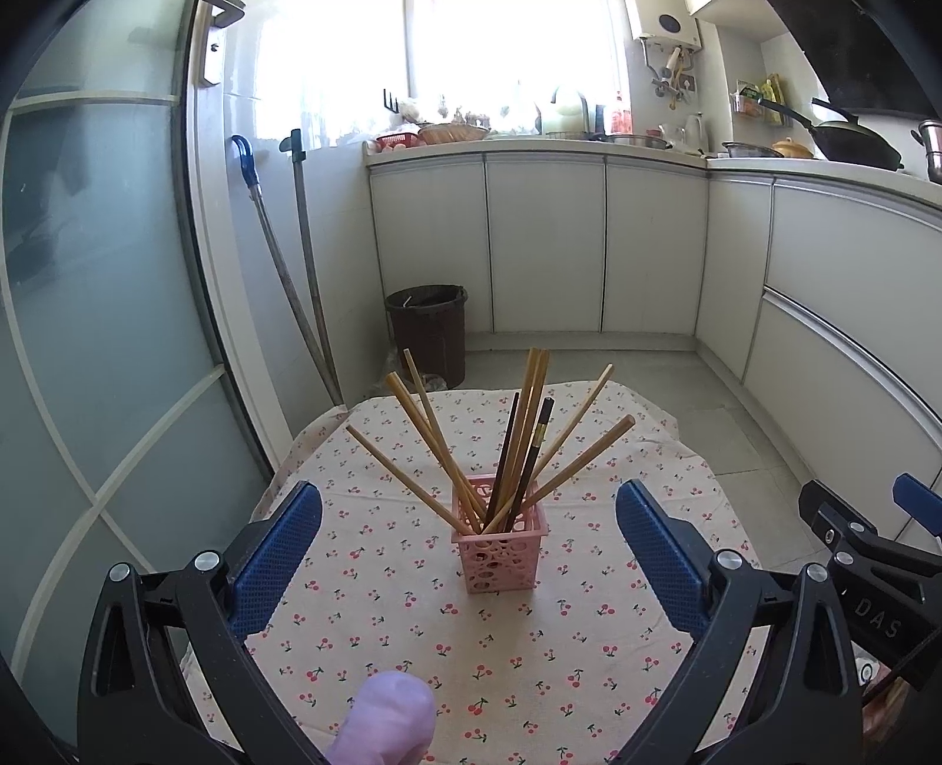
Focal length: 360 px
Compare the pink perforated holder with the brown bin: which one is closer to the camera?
the pink perforated holder

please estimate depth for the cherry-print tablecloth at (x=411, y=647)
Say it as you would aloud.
twenty-seven centimetres

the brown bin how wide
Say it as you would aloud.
twenty-two centimetres

